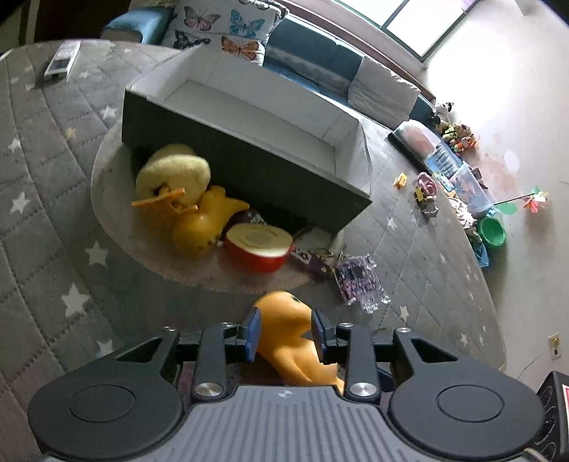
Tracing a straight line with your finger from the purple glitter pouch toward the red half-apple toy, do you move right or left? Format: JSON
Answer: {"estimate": "left"}
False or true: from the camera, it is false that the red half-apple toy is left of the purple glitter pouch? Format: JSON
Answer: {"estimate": "false"}
